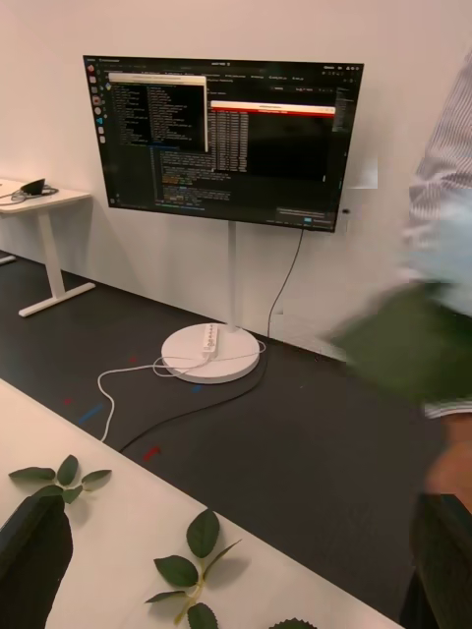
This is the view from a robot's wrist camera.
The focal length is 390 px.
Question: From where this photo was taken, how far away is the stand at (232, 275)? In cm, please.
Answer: approximately 211.2 centimetres

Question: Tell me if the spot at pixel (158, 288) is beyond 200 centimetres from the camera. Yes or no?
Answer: yes

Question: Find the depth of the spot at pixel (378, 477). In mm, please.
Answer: approximately 1473 millimetres

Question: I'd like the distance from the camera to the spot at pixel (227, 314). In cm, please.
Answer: approximately 229.2 centimetres

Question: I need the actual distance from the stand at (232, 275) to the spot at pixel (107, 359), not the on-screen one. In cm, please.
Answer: approximately 82.4 centimetres

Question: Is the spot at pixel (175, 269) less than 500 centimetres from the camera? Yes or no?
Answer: yes

